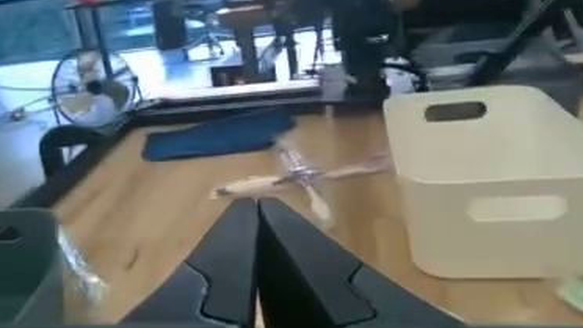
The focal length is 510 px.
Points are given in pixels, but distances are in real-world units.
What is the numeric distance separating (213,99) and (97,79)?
2.87 m

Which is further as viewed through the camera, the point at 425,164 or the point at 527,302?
the point at 425,164

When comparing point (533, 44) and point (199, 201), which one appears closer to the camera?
point (199, 201)

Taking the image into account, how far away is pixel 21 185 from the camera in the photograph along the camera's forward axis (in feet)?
9.09

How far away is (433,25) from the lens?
214.6 centimetres

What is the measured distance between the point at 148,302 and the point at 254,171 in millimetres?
531

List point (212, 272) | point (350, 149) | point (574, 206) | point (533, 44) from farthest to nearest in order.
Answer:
point (533, 44), point (350, 149), point (574, 206), point (212, 272)

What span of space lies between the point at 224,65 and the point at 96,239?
7.574 ft

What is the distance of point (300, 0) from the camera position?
22.04 inches

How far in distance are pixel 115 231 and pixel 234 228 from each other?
0.45m

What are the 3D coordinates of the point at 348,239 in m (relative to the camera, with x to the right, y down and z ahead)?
(0.047, 0.063, 0.449)

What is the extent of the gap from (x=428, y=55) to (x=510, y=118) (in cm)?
26.1

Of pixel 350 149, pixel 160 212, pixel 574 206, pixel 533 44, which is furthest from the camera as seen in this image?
pixel 533 44

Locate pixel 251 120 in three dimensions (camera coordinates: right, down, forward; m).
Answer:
(-0.059, -0.064, 0.736)

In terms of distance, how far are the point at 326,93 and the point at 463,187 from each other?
44.3 cm

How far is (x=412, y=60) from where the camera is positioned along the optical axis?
0.74 m

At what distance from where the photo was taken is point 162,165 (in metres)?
0.64

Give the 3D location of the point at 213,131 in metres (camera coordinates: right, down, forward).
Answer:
(-0.112, -0.047, 0.717)

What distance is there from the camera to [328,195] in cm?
52.3

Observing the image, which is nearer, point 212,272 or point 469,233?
point 212,272

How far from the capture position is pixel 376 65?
0.73 metres

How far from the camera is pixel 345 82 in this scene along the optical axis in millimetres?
758

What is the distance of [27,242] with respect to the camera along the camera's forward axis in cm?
39.1
